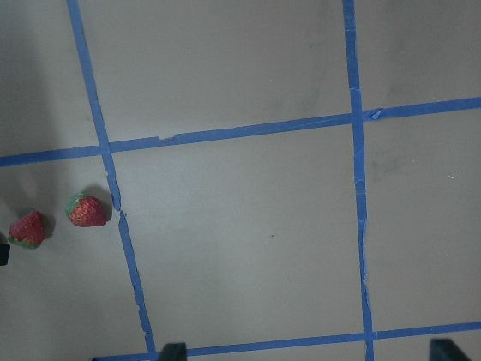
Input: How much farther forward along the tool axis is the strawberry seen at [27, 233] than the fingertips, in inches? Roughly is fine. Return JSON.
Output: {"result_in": 9}
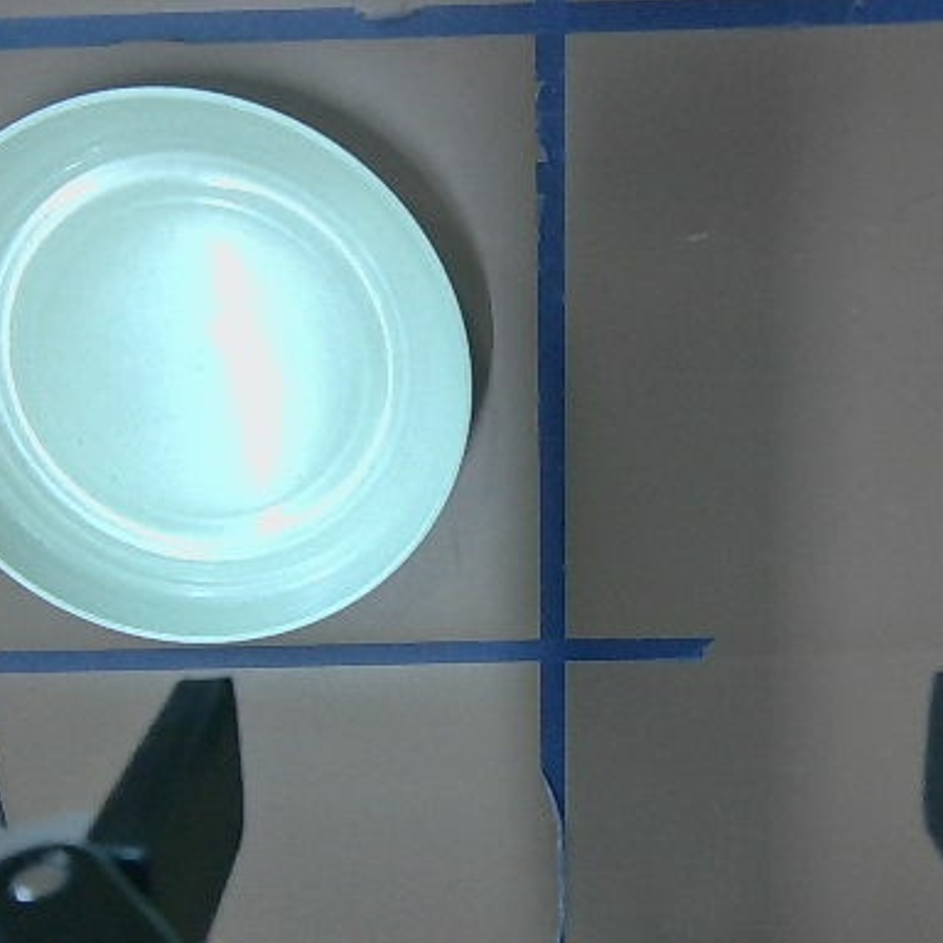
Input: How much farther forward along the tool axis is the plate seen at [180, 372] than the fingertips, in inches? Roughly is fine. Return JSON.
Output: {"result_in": 10}
